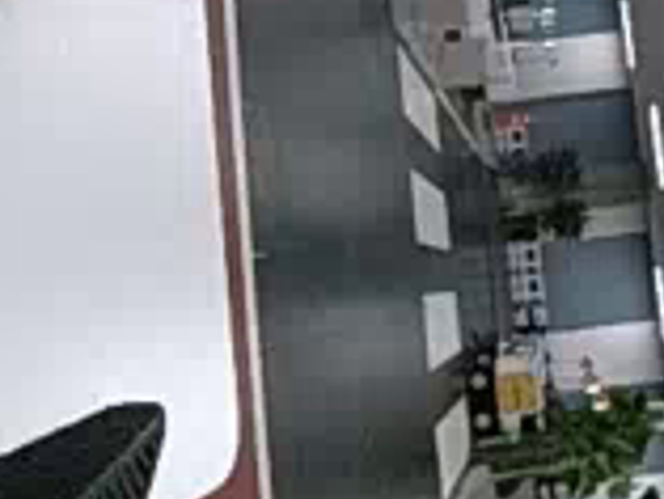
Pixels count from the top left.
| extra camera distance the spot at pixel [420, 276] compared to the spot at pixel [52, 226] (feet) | 21 |
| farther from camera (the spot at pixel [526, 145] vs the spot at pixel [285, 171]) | spot at pixel [526, 145] |
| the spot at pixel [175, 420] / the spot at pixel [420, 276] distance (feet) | 21 |
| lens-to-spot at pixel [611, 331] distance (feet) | 35 |
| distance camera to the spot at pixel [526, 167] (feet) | 35 |
